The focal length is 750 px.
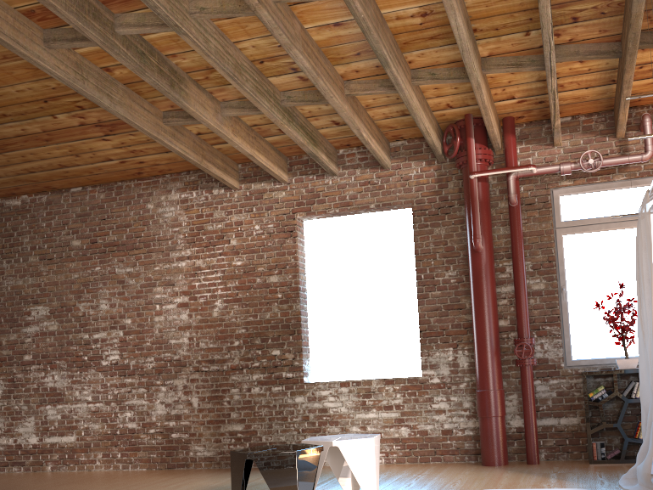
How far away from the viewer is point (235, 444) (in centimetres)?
811

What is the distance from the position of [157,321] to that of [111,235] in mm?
1213

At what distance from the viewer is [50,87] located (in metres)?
6.55

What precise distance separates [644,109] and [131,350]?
607cm

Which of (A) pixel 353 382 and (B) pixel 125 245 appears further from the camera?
(B) pixel 125 245

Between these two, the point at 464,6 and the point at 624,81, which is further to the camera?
the point at 624,81

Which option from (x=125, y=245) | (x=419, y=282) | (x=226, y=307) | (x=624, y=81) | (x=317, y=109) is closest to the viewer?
(x=624, y=81)

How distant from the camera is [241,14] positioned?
5248mm

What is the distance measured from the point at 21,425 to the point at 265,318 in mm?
3388

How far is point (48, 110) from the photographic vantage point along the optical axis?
7.03 metres

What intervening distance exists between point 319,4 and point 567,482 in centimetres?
405

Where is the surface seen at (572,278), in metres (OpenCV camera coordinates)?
(2.44, 0.33, 7.32)

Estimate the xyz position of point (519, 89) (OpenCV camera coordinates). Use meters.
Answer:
(1.74, -1.40, 6.82)

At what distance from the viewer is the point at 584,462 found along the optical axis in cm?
678

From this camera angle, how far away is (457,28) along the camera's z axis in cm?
519

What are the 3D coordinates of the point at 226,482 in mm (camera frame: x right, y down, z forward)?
(-936, 2228, 6918)

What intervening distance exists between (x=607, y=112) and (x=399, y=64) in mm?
2628

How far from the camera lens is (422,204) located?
7.84m

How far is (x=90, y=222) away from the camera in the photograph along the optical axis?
9127 millimetres

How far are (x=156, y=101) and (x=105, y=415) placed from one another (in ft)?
12.7

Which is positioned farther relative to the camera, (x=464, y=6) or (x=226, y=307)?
(x=226, y=307)

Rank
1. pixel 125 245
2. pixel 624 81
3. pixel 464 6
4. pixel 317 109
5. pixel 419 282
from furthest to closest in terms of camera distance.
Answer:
pixel 125 245, pixel 419 282, pixel 317 109, pixel 624 81, pixel 464 6

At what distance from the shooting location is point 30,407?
9.03 meters
